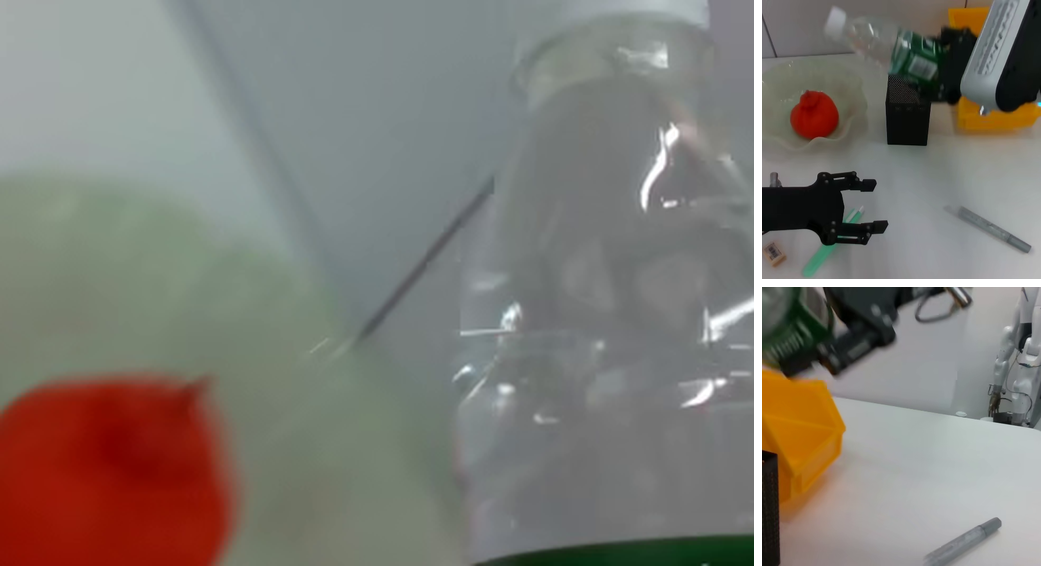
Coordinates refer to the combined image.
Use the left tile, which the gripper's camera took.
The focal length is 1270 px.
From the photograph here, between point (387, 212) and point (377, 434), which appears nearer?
point (377, 434)

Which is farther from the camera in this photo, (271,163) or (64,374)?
(271,163)

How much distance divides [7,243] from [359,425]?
5.70 inches

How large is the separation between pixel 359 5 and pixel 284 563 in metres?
0.296

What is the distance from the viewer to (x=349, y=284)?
624 mm

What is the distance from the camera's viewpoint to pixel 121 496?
380mm

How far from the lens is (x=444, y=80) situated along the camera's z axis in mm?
587

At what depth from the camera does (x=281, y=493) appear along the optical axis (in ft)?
1.558

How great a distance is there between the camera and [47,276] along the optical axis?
45.9cm

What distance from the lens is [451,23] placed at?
0.587 m

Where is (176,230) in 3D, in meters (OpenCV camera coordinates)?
(-0.077, -0.020, 0.490)

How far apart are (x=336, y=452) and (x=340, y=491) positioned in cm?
1.6

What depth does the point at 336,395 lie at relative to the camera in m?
0.493

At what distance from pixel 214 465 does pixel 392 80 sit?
0.895 ft

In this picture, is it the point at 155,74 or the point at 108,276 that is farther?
the point at 155,74

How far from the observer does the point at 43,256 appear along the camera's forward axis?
0.457 metres

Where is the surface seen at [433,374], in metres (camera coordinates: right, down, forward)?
(0.026, 0.042, 0.583)

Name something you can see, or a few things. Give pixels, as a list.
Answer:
- bottle [666,323]
